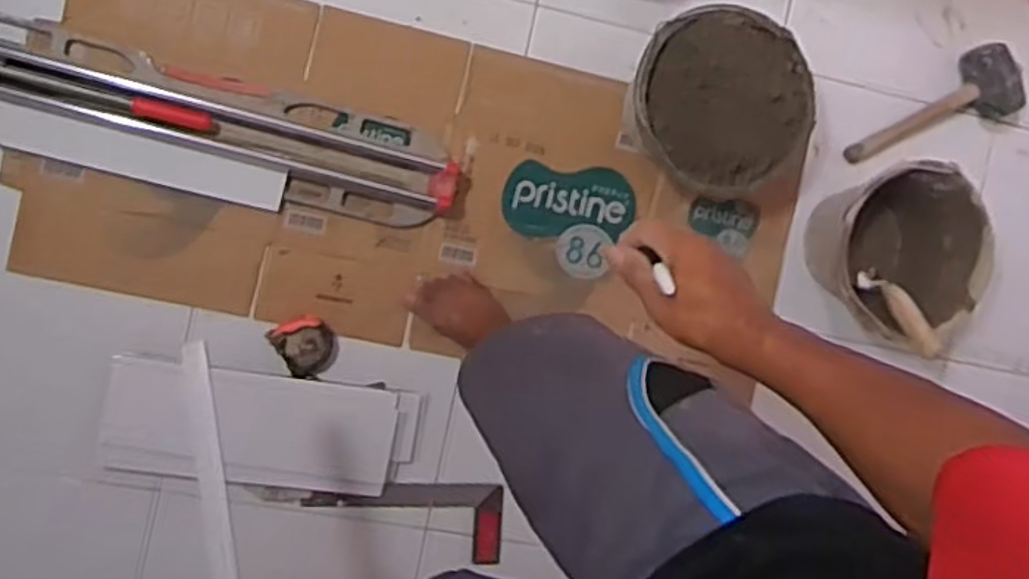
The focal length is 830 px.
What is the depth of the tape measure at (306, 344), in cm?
118.2
